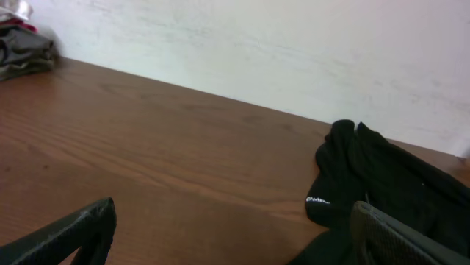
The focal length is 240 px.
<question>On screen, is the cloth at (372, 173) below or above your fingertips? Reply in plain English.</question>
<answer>The cloth at (372, 173) appears above the fingertips in the picture.</answer>
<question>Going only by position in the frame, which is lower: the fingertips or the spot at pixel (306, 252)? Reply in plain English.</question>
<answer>In the frame, the spot at pixel (306, 252) appears lower than the fingertips.</answer>
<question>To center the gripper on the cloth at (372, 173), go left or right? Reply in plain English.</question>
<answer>To line up with the cloth at (372, 173), the gripper must shift right.</answer>
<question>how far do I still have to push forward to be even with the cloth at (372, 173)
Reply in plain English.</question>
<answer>The cloth at (372, 173) lies ahead of the gripper tips, along the gripper axis, by 11.6 inches.</answer>
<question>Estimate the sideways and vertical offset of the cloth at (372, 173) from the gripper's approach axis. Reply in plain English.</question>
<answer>The in-plane displacement from the gripper axis to the cloth at (372, 173) amounts to 10.0 inches right and 7.0 inches down.</answer>
